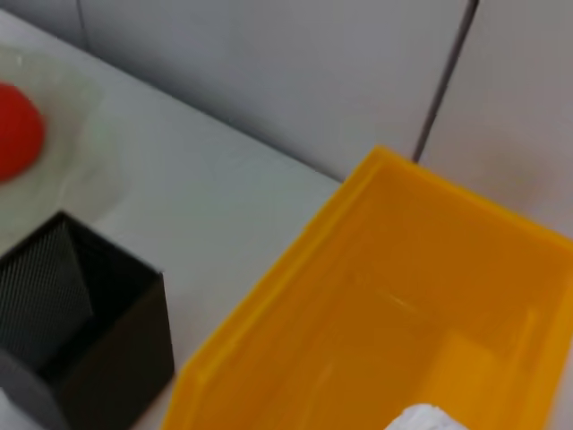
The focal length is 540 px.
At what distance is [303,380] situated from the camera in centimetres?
35.9

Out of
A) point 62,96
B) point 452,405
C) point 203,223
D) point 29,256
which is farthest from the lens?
point 62,96

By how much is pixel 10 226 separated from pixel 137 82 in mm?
204

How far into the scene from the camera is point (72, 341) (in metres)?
0.356

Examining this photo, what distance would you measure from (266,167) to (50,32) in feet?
1.063

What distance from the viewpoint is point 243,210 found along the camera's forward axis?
456 millimetres

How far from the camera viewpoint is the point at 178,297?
39.4 cm

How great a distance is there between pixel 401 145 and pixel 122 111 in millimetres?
269

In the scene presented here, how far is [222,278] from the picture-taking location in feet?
1.343

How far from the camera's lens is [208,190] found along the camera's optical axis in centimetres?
46.7

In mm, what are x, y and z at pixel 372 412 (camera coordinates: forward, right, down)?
(349, 51, 126)

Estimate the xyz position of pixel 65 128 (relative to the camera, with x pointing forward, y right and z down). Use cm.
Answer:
(49.7, -20.6, -8.0)

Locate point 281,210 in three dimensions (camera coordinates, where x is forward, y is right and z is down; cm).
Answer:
(46.1, -0.9, -0.5)

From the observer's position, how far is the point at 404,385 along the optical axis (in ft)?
1.194

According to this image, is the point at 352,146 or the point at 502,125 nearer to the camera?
the point at 502,125

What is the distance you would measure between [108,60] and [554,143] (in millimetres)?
455

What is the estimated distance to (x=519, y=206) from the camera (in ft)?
1.317

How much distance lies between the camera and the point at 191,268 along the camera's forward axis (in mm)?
411

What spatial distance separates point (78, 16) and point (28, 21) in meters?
0.090

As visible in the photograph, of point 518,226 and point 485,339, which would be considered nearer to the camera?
point 518,226

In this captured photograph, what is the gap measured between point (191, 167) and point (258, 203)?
0.237 feet

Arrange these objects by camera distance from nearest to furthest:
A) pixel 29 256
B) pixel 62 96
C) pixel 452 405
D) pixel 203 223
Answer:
pixel 29 256, pixel 452 405, pixel 203 223, pixel 62 96

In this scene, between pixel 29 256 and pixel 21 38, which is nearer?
pixel 29 256
